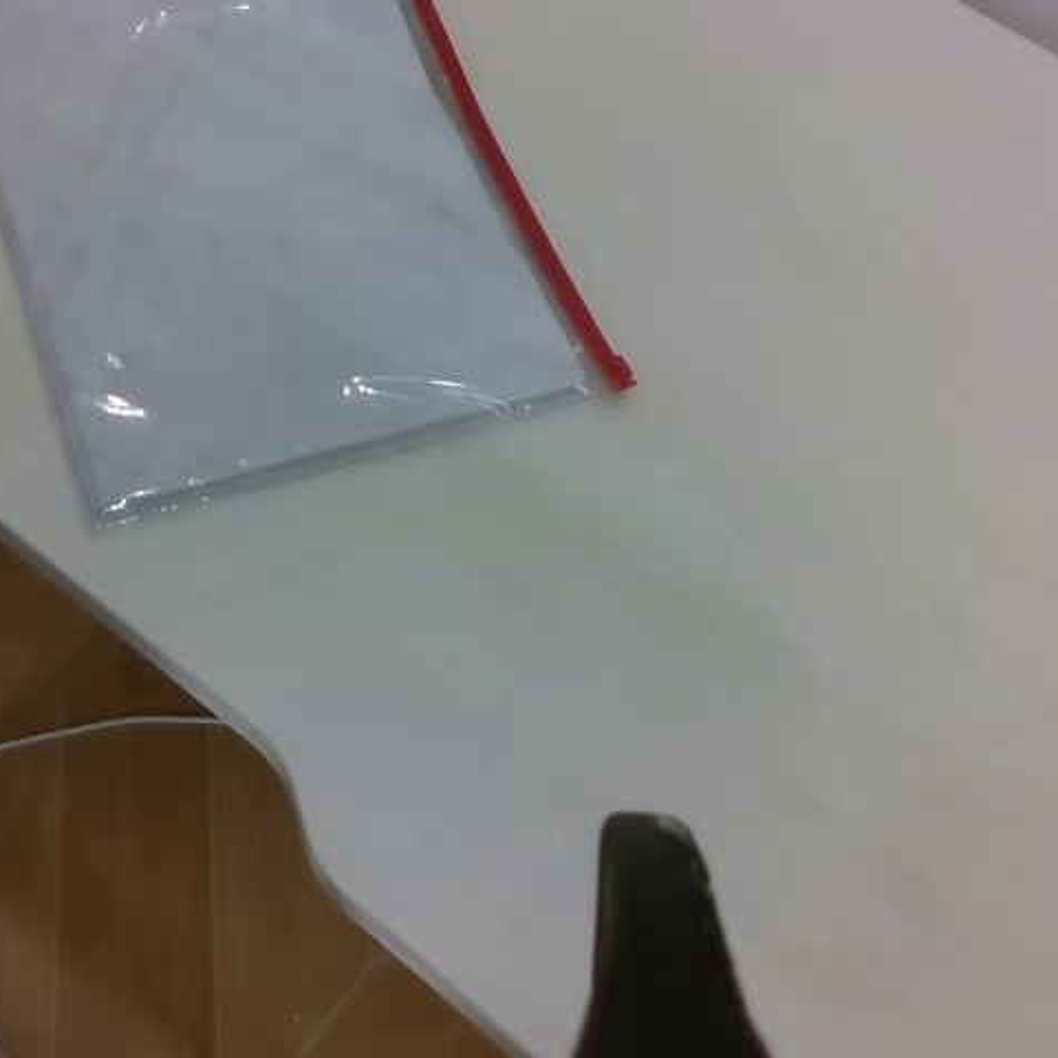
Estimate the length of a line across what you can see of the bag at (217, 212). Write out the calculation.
True span ≈ 23.8 cm
Edges: (13, 267), (495, 139)
Span in the image = √((495 − 13)² + (267 − 139)²) = 499 px
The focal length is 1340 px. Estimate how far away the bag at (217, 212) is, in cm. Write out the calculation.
Distance from the camera = focal length × true span ÷ span in the image = 1340 × 23.8 ÷ 499 = 63.9 cm
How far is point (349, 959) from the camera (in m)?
1.229
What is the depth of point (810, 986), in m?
0.462
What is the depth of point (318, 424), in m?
0.568
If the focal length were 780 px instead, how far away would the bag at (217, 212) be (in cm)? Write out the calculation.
Distance from the camera = focal length × true span ÷ span in the image = 780 × 23.8 ÷ 499 = 37.2 cm
